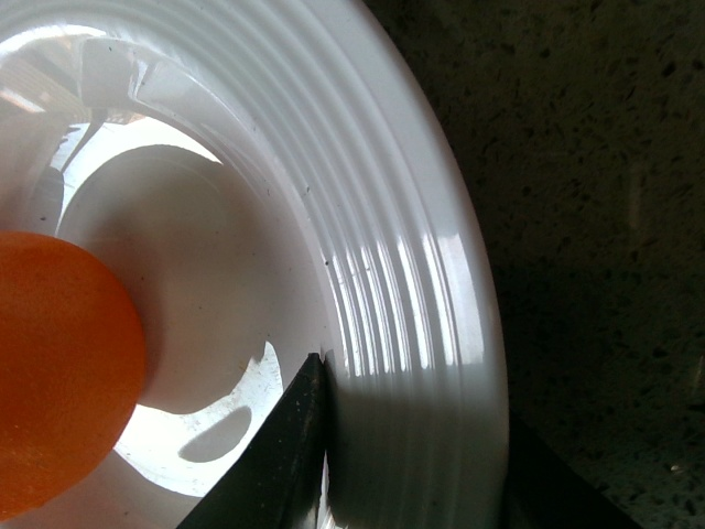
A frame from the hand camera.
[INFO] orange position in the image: <62, 376>
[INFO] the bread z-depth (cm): bread not found
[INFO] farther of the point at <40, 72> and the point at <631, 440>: point at <40, 72>
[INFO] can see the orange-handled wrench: no
